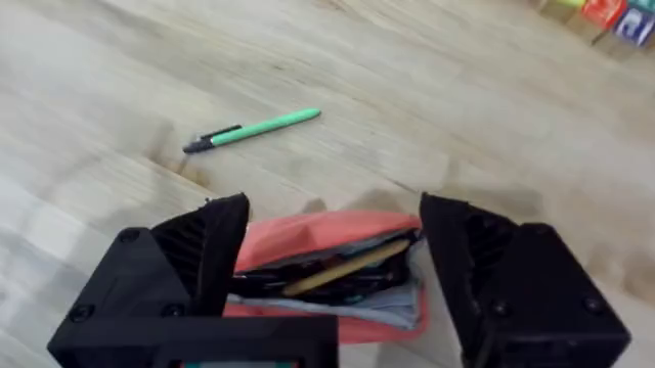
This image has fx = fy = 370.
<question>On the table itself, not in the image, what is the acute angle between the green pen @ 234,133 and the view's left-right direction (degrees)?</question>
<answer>roughly 15 deg</answer>
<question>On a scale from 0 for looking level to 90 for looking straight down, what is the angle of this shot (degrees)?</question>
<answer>roughly 82 deg</answer>
